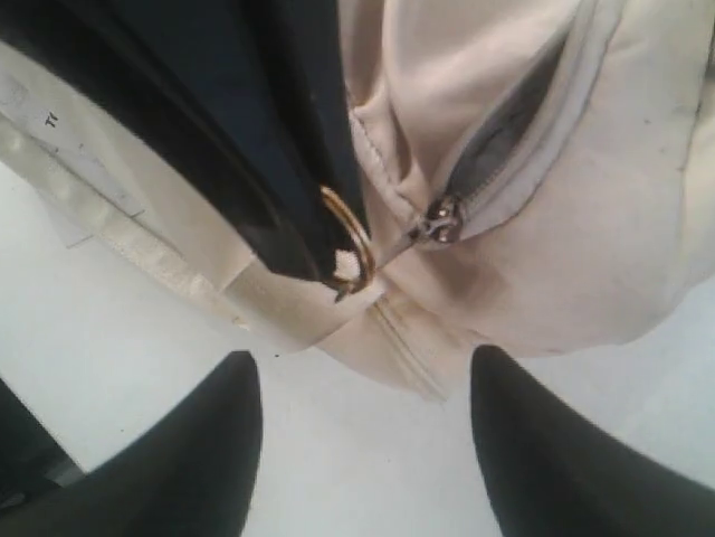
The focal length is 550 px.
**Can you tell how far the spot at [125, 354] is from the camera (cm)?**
28.8 centimetres

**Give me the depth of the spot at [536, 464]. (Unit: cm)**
8.1 centimetres

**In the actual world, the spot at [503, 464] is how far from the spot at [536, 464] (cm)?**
1.9 centimetres

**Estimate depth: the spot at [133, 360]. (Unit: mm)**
289 millimetres

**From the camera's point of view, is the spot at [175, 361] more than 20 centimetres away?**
yes

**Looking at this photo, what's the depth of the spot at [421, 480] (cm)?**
32.4 centimetres

